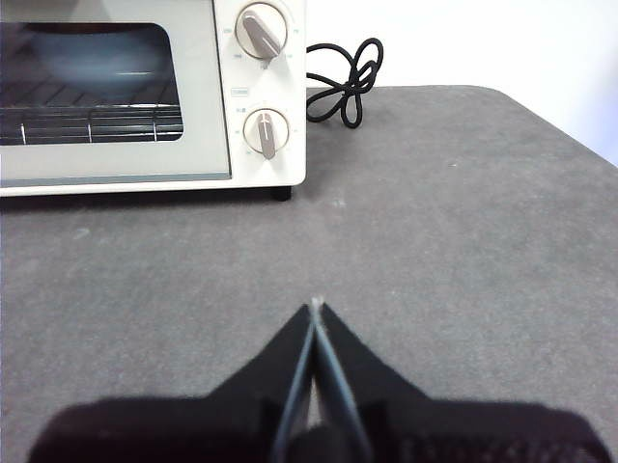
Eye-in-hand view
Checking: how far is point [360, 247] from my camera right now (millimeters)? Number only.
358
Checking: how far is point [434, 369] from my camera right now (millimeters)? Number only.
258
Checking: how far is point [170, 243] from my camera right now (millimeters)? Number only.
352
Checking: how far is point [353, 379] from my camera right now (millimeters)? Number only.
86
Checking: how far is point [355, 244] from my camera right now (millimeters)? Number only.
362
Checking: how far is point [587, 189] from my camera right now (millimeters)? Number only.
458
